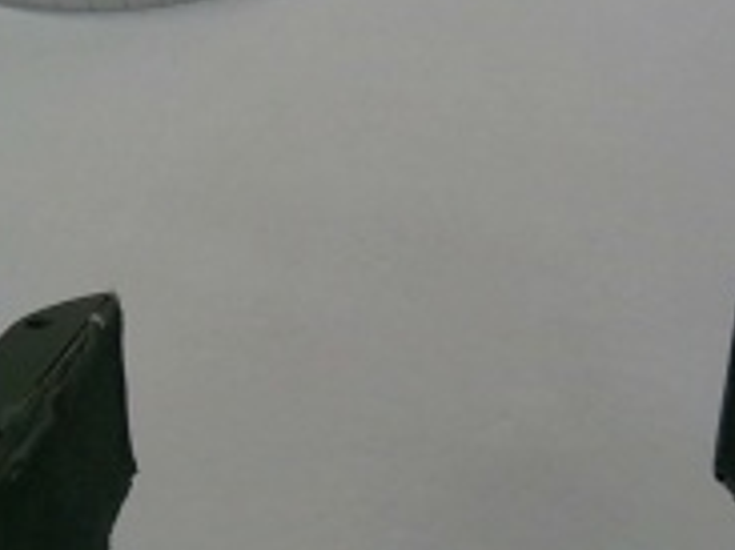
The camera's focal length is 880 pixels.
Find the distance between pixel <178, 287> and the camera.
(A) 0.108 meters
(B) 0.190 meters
B
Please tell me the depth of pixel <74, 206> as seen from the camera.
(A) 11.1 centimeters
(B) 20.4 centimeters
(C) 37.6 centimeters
B
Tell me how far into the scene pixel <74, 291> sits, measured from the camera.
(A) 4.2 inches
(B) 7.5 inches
B
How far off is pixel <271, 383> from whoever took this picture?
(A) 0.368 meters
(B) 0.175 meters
B
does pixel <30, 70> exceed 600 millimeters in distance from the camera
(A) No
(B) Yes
A
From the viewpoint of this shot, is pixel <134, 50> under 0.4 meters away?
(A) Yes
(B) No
A
